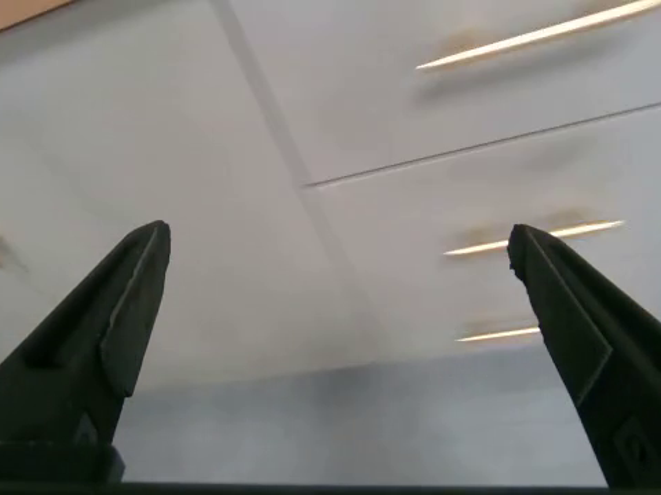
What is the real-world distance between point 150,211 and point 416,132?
0.836ft

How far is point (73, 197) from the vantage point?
0.41m

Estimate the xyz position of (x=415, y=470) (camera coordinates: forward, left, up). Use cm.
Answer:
(73.4, -13.7, -36.4)

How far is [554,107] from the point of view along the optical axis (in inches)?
14.06

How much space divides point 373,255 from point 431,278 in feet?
0.29

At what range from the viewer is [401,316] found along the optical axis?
609mm

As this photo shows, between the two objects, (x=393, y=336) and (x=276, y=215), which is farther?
(x=393, y=336)

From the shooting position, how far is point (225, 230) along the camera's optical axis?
1.475 feet

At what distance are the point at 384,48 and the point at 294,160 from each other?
11.9cm

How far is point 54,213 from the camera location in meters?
0.43

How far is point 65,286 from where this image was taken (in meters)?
0.53

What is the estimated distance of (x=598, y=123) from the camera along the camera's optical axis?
0.37 metres

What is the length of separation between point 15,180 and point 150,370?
458mm

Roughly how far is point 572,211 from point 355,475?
0.55 metres

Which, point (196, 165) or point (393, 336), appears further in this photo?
point (393, 336)

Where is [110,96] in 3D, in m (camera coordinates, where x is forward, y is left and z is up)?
(0.324, 0.163, 0.112)

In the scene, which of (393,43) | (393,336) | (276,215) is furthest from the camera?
(393,336)

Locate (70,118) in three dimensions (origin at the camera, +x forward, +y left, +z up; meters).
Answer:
(0.337, 0.201, 0.100)

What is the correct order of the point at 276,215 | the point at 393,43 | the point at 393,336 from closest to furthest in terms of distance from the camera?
the point at 393,43, the point at 276,215, the point at 393,336

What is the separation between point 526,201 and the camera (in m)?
0.44

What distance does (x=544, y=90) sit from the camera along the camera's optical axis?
344 mm

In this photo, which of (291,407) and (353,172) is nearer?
(353,172)

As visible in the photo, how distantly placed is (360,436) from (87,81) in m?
0.70
